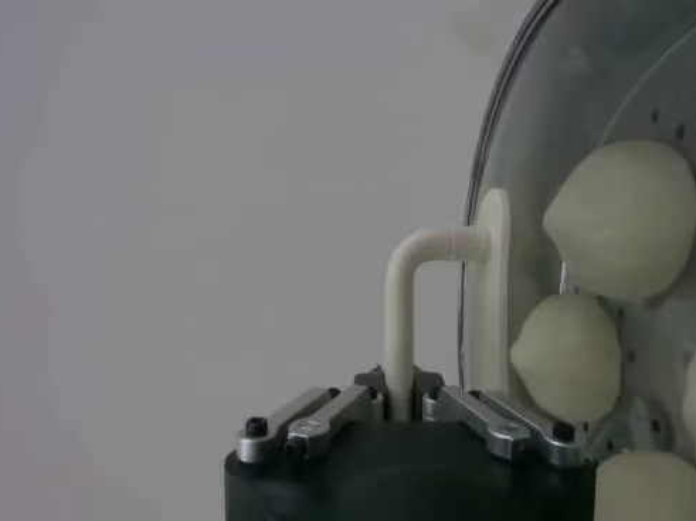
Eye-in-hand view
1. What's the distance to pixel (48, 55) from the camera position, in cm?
approximately 53.5 cm
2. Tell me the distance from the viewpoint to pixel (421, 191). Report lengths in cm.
approximately 51.8 cm
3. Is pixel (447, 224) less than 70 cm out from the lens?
yep
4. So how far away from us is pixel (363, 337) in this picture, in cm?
approximately 50.2 cm
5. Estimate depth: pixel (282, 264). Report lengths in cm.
approximately 50.7 cm
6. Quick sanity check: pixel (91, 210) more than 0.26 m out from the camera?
yep
